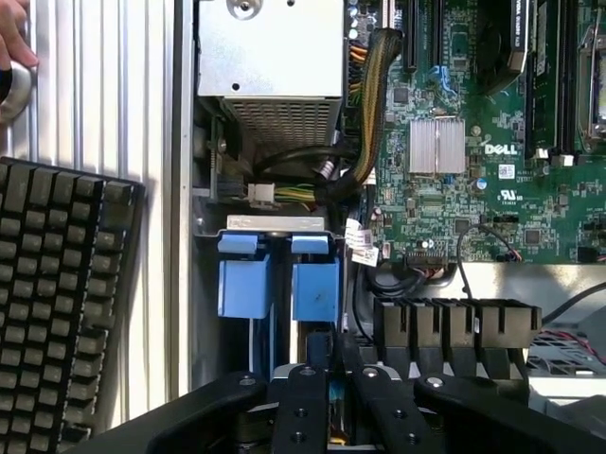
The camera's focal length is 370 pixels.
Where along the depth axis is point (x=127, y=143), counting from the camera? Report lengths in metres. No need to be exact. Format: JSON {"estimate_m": 0.34}
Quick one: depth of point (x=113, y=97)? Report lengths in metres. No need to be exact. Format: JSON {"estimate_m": 0.34}
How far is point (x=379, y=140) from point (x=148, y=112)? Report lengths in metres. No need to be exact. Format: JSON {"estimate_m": 0.22}
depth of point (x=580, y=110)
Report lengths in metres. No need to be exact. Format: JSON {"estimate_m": 0.30}
